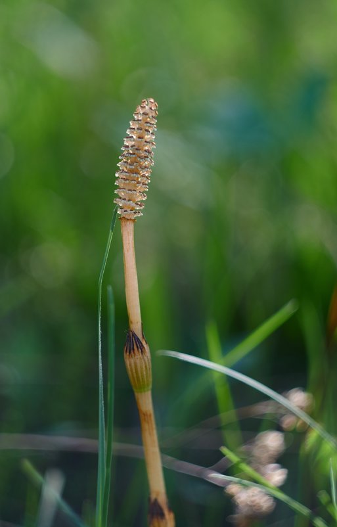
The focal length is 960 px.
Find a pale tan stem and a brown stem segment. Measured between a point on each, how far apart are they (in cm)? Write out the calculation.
Pale tan stem: pixel (131, 276), depth ≈ 23.3 cm
Brown stem segment: pixel (142, 386), depth ≈ 23.8 cm
Difference in the image plane ≈ 2.7 cm
Depth difference = 23.8 − 23.3 = 0.5 cm
Total distance = √(difference in the image plane² + depth difference²) = √(2.7² + 0.5²) = 2.7 cm
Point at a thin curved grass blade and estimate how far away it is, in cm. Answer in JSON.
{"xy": [101, 391], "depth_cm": 23.7}
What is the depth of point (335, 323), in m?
0.299
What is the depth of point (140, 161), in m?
0.230
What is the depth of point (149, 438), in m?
0.238
